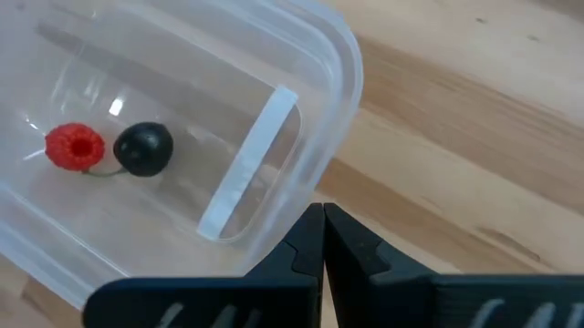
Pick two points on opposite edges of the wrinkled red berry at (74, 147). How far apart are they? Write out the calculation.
Actual size: about 2.5 cm
Edges: (74, 123), (74, 170)
Size in pixels = 170 - 123 = 47 px
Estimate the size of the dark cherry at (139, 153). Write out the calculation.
Actual size: about 2.8 cm
Edges: (125, 168), (165, 127)
Size in pixels = sqrt((165 - 125)^2 + (168 - 127)^2) = 57 px
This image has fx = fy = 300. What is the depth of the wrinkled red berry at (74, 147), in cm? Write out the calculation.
Distance from the camera = focal length * actual size / size in pixels = 300 * 2.5 / 47 = 16.0 cm
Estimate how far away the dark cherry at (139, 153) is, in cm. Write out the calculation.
Distance from the camera = focal length * actual size / size in pixels = 300 * 2.8 / 57 = 14.7 cm
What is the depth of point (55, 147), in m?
0.148
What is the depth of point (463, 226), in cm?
12.9
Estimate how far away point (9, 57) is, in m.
0.177
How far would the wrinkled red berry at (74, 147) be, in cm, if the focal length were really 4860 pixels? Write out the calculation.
Distance from the camera = focal length * actual size / size in pixels = 4860 * 2.5 / 47 = 258.5 cm
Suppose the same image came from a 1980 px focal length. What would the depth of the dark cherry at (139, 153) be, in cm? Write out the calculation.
Distance from the camera = focal length * actual size / size in pixels = 1980 * 2.8 / 57 = 97.3 cm
